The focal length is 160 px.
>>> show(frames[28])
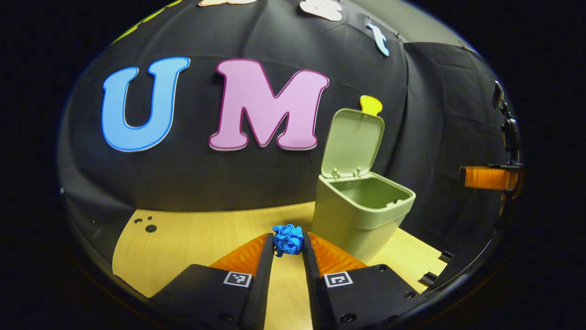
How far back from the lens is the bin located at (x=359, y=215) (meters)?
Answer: Approximately 0.239 meters
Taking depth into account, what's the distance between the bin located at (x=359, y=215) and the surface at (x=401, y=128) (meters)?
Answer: Approximately 0.807 meters
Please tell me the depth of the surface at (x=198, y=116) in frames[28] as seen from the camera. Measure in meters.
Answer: Approximately 0.344 meters
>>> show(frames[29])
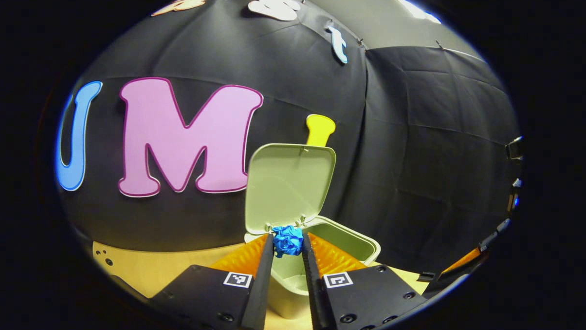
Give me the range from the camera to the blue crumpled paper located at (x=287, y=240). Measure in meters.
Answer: Approximately 0.124 meters
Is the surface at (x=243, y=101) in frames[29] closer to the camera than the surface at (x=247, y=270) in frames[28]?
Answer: No
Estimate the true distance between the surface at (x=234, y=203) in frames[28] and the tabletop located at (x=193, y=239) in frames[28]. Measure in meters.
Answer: Approximately 0.217 meters
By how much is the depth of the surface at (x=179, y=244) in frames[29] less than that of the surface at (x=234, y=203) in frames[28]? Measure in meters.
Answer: 0.202 meters
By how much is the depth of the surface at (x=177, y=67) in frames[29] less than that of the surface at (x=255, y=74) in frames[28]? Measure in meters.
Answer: 0.154 meters
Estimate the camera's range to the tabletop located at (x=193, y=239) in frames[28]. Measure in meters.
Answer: Approximately 0.371 meters
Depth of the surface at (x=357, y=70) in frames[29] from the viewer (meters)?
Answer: Approximately 0.667 meters
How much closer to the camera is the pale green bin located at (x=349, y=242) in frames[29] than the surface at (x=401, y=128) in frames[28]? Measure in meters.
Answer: 0.455 meters
